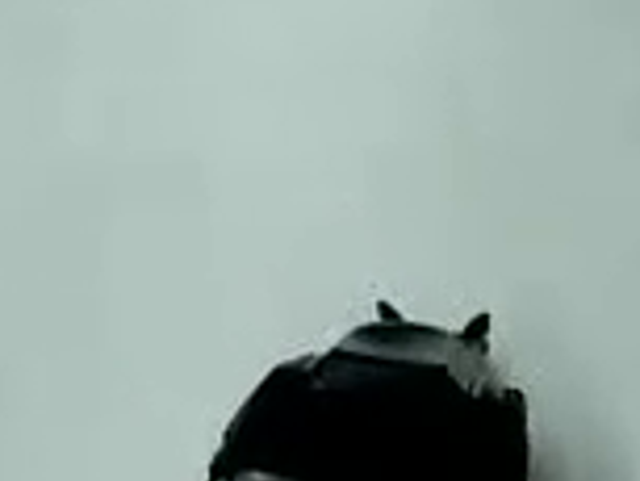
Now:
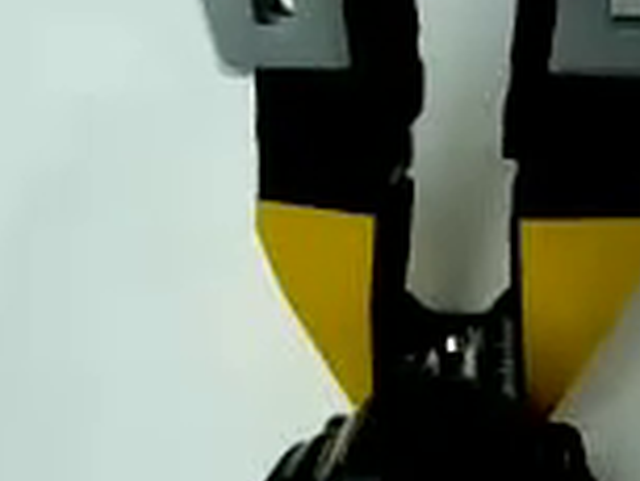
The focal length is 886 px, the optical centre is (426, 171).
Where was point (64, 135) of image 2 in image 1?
[114, 119]
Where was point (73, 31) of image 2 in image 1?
[130, 30]
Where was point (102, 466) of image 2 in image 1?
[116, 404]
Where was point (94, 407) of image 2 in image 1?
[114, 353]
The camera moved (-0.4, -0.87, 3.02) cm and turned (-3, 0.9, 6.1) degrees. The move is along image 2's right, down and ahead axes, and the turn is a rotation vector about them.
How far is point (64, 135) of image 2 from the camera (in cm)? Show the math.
In image 1: (114, 119)
Lens distortion: too large to triangulate
Estimated depth ≈ 21.4 cm
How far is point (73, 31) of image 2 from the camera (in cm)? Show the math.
In image 1: (130, 30)
Lens distortion: too large to triangulate
Estimated depth ≈ 23.1 cm
